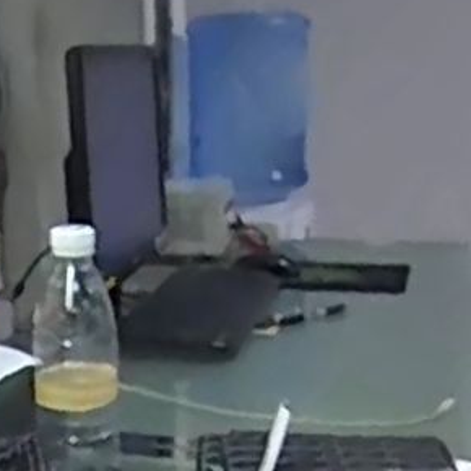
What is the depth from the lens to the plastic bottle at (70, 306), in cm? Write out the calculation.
Edge pixels: (75, 223), (75, 413)
True span across the line of sight ≈ 15.0 cm
Span in pixels = 413 − 223 = 190 px
Focal length ≈ 1150 px
Depth = focal length × true span / span in pixels = 1150 × 15.0 / 190 = 90.8 cm
